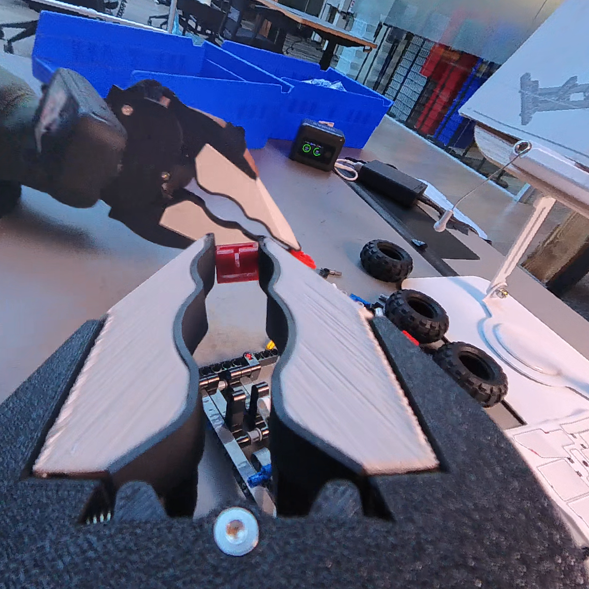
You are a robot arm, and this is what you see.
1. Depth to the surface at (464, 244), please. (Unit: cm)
61.1
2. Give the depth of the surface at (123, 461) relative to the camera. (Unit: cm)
6.2
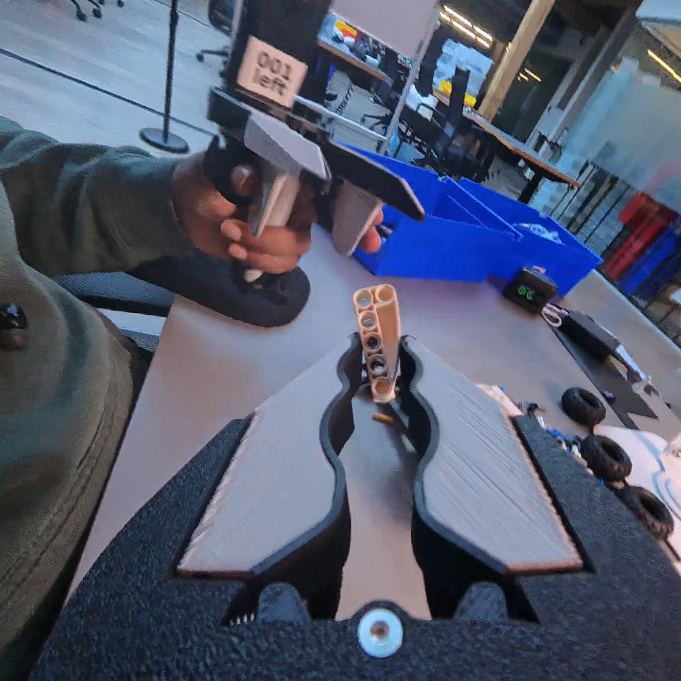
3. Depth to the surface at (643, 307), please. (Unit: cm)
414.2
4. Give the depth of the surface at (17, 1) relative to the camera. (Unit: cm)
346.4
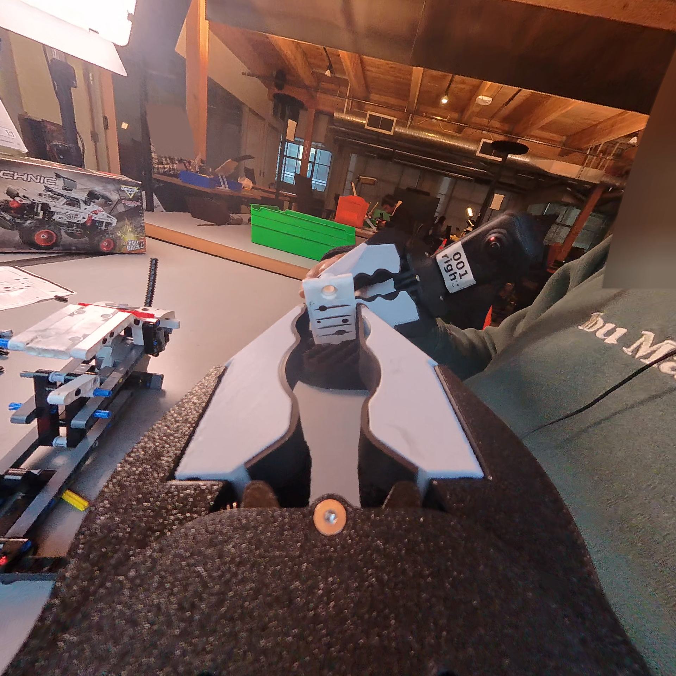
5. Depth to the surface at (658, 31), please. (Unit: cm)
264.9
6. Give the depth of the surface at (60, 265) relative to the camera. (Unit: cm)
47.6
